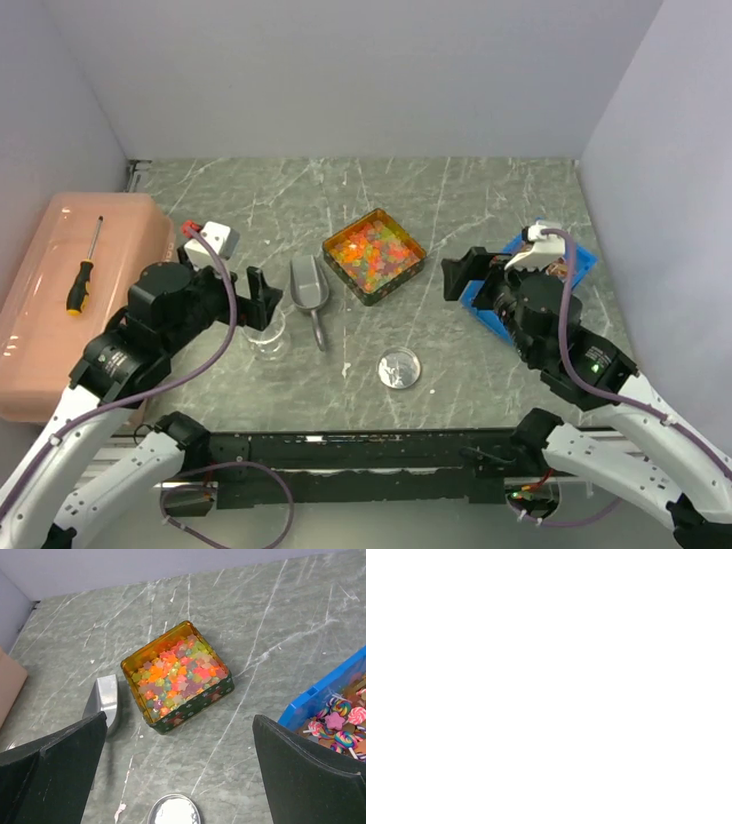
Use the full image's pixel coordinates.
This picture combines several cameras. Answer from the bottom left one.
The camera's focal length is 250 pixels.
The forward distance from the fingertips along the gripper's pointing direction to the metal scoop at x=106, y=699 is 9.5 in.
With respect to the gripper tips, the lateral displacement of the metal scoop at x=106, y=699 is 6.6 in left.
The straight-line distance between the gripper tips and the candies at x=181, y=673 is 14.4 in.
